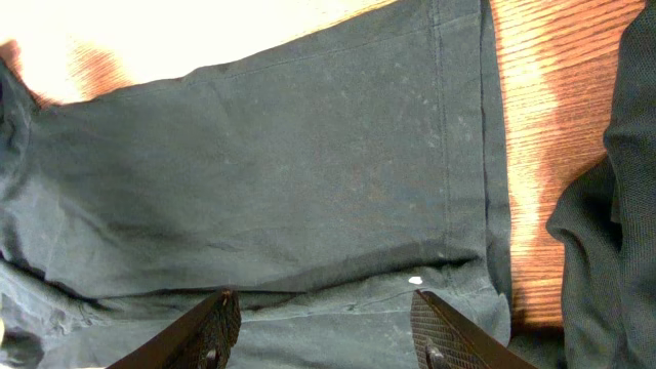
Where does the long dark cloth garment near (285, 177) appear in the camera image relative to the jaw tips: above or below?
above
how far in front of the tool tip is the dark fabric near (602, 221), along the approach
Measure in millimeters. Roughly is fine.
76 millimeters
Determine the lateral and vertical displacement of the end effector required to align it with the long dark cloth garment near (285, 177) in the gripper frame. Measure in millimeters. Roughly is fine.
29 millimeters to the left, 25 millimeters down
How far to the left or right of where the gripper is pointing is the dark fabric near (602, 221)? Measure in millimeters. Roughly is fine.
143 millimeters to the right
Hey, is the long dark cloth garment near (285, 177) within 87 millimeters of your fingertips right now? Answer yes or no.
no
